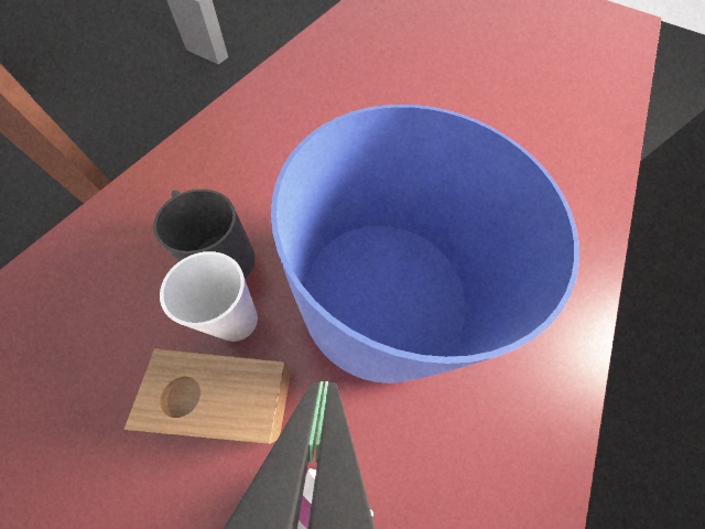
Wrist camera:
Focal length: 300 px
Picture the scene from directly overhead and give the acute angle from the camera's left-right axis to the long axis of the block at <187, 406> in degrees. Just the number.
5

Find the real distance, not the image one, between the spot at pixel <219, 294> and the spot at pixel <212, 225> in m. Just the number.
0.102

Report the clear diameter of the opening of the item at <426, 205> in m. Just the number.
0.222

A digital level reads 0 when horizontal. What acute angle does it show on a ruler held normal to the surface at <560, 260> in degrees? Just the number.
1

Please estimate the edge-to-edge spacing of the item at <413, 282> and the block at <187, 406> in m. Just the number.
0.037

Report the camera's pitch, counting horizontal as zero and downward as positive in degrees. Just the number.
63

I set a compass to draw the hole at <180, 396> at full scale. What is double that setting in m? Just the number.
0.035

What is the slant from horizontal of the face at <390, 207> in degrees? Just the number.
88

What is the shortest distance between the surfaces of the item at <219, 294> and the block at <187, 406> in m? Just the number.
0.019

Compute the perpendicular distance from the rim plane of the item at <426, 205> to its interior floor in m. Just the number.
0.186

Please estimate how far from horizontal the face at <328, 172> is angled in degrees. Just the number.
89

